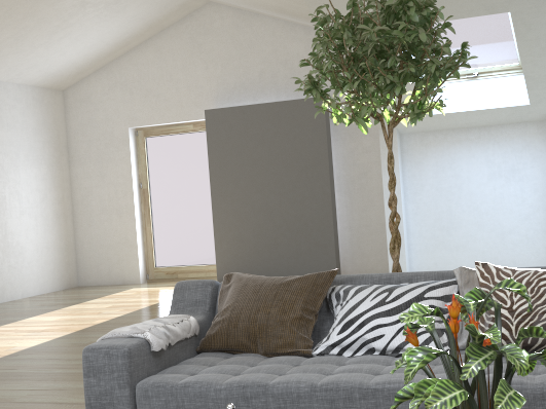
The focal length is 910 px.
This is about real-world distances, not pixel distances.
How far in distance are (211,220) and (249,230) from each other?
925 millimetres

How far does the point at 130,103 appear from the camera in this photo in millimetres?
12482

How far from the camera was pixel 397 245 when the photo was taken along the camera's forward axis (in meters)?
4.24

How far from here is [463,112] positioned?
980cm

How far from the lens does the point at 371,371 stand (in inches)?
126

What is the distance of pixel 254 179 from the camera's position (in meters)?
11.6

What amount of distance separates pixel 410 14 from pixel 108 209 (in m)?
9.27

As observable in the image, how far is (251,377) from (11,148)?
9.08 m

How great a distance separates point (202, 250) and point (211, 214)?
20.2 inches

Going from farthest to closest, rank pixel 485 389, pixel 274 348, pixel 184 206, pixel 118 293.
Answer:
pixel 184 206 → pixel 118 293 → pixel 274 348 → pixel 485 389

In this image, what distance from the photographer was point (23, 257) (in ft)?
38.2

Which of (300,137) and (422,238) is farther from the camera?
(300,137)

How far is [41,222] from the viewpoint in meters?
12.1

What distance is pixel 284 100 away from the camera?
462 inches

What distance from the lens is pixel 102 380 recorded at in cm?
334

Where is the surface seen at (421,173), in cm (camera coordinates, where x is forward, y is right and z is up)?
(1034, 167, 35)

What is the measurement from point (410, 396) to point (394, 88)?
215 centimetres

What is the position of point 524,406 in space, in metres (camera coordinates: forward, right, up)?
(2.84, 0.78, -0.63)

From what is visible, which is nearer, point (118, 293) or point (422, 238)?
point (422, 238)

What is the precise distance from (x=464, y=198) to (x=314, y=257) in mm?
2113

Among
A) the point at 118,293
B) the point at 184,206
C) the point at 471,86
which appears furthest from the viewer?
the point at 184,206

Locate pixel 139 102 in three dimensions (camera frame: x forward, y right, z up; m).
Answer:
(12.44, -1.83, 1.40)

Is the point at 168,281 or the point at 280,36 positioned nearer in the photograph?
the point at 280,36
